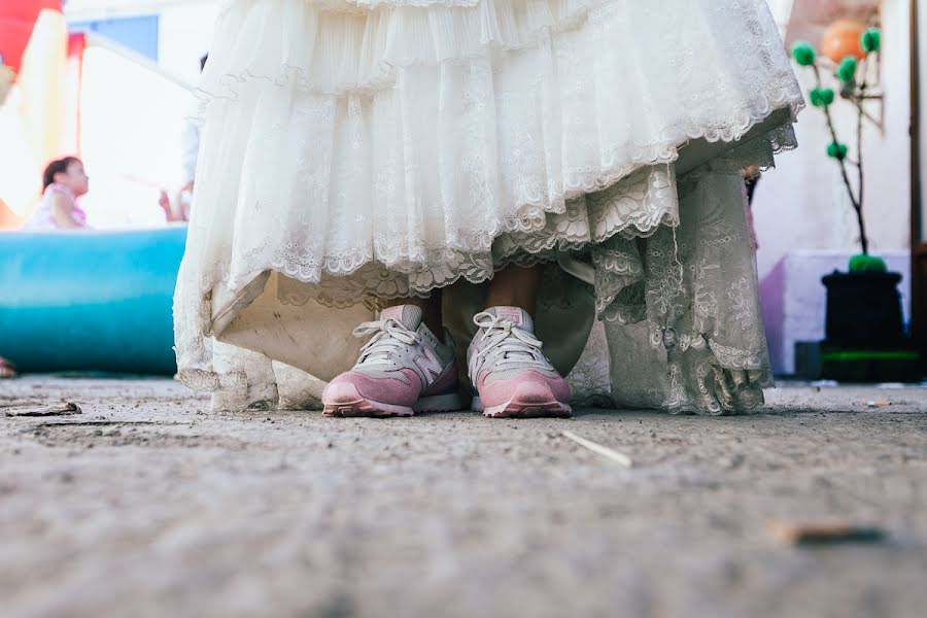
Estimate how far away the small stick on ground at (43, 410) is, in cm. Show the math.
Edge pixels: (5, 414), (80, 407)
Actual size ≈ 8.3 cm
Apparent size = √((80 − 5)² + (414 − 407)²) = 75 px
Focal length ≈ 810 px
Distance = focal length × actual size ÷ apparent size = 810 × 8.3 ÷ 75 = 89.6 cm
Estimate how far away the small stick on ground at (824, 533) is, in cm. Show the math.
Edge pixels: (776, 534), (886, 534)
Actual size ≈ 3.8 cm
Apparent size = 886 − 776 = 110 px
Distance = focal length × actual size ÷ apparent size = 810 × 3.8 ÷ 110 = 28.0 cm
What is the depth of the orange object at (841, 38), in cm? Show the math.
Edge pixels: (821, 51), (864, 51)
Actual size ≈ 19.6 cm
Apparent size = 864 − 821 = 43 px
Distance = focal length × actual size ÷ apparent size = 810 × 19.6 ÷ 43 = 369.2 cm
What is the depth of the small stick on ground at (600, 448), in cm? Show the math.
Edge pixels: (560, 433), (633, 464)
Actual size ≈ 4.9 cm
Apparent size = √((633 − 560)² + (464 − 433)²) = 79 px
Distance = focal length × actual size ÷ apparent size = 810 × 4.9 ÷ 79 = 50.2 cm
